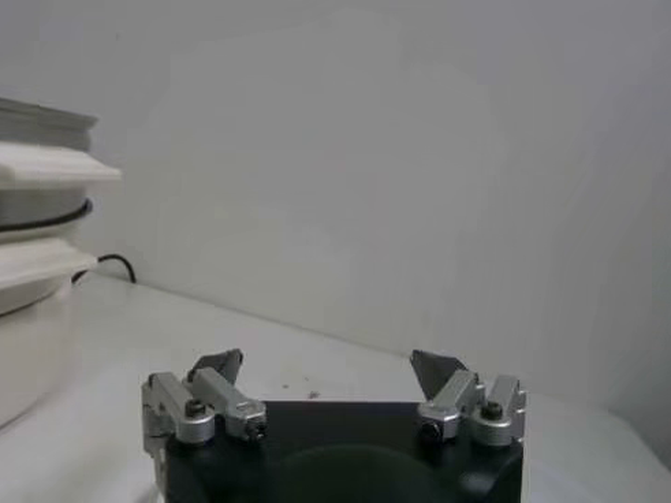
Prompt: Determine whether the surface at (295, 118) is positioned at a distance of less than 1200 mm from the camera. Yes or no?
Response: Yes

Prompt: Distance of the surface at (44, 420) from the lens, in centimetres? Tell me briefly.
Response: Along the camera's viewing axis, the surface at (44, 420) is 32.2 cm out.

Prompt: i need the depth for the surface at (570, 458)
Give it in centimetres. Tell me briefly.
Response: Looking through the camera, the surface at (570, 458) is about 42.5 cm away.

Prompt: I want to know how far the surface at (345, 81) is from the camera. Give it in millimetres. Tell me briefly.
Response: The depth of the surface at (345, 81) is 525 mm.

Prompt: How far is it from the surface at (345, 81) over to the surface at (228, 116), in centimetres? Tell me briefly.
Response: A string stretched from the surface at (345, 81) to the surface at (228, 116) would measure 15.3 cm.

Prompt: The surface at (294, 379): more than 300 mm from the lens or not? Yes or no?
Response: Yes

